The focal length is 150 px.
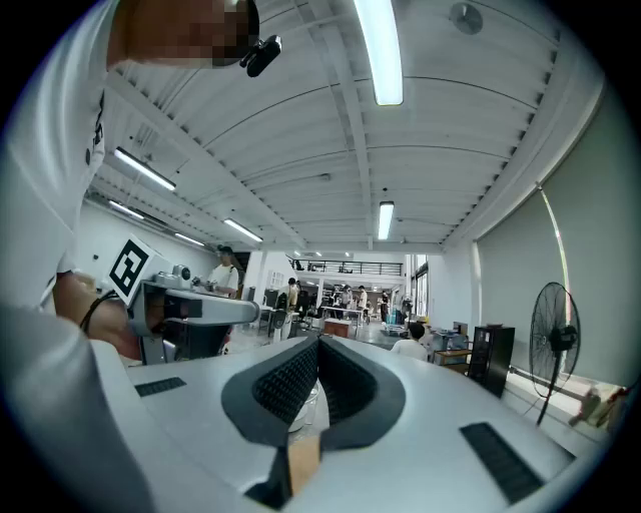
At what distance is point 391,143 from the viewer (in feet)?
4.430

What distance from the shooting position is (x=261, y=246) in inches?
189.52

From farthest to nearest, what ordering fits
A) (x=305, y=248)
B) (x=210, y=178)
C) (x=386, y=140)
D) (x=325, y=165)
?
(x=305, y=248) > (x=210, y=178) > (x=325, y=165) > (x=386, y=140)

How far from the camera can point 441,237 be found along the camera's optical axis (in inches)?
125.63

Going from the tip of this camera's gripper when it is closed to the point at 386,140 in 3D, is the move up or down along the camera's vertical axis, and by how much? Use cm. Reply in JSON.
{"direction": "up", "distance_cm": 136.9}

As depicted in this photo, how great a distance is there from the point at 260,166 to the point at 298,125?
90.5 cm

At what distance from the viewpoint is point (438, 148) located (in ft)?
4.031

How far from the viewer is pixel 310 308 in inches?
183.37

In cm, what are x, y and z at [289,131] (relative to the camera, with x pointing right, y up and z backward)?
(-36.8, 147.0, -140.0)

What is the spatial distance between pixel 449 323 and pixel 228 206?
582.2 cm

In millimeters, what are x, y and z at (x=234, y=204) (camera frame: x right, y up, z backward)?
(-1916, 1215, -2937)

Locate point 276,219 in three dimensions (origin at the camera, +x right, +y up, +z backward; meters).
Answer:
(-1.034, 0.920, -3.308)

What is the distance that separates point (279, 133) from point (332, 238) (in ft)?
9.879

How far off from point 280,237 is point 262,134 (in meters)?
3.231

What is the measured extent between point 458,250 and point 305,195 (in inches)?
137.76

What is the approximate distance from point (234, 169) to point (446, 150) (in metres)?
2.919

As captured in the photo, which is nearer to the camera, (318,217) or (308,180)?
(308,180)

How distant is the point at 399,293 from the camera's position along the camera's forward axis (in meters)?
5.407

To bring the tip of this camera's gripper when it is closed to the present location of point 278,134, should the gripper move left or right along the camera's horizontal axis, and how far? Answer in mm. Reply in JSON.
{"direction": "left", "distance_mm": 501}

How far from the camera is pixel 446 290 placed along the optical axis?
3.203 m

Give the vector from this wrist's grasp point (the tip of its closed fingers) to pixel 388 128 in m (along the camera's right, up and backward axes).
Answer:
(0.687, 1.410, -1.084)

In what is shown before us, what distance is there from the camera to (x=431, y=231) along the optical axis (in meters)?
3.034

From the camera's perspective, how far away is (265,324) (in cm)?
438.9

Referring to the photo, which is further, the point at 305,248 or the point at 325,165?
the point at 305,248

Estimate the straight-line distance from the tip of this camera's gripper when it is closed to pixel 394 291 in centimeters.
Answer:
616.0

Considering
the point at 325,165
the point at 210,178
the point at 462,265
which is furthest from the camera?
the point at 462,265
